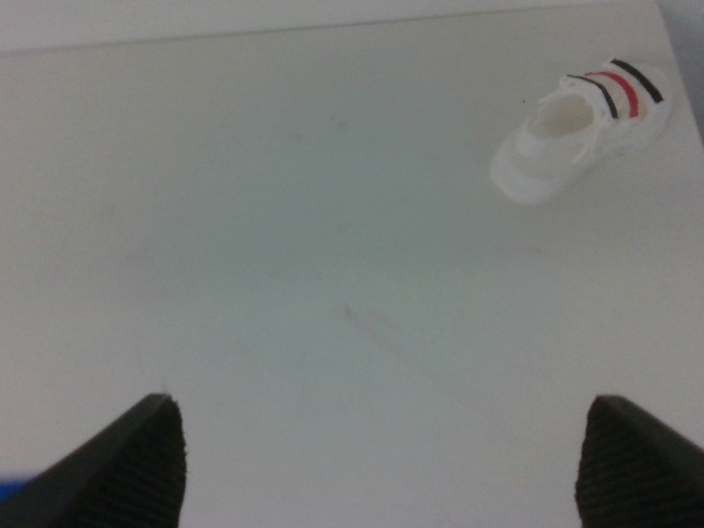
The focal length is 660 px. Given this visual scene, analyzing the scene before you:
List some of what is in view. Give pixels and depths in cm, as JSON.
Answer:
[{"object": "shoe", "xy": [578, 132], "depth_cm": 40.3}]

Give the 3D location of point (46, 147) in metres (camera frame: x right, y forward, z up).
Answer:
(-0.220, 0.475, 0.084)

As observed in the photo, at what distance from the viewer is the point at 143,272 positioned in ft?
1.39

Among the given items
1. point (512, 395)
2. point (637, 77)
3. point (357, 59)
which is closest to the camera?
point (512, 395)

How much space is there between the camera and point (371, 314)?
0.40 m

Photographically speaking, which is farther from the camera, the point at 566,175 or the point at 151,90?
the point at 151,90

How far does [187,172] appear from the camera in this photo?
1.491 feet

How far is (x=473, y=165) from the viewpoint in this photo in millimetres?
438

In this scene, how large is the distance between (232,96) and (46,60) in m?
0.16

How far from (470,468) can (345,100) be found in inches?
10.33

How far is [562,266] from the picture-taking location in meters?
0.40

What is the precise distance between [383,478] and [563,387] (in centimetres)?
11.1

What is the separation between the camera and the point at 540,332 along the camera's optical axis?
1.256 ft

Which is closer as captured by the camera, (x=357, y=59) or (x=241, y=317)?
(x=241, y=317)

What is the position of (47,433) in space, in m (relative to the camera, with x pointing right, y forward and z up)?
(-0.176, 0.380, -0.098)

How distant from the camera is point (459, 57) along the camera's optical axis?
1.576 feet

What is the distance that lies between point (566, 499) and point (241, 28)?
1.282 feet

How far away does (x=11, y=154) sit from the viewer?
18.68 inches
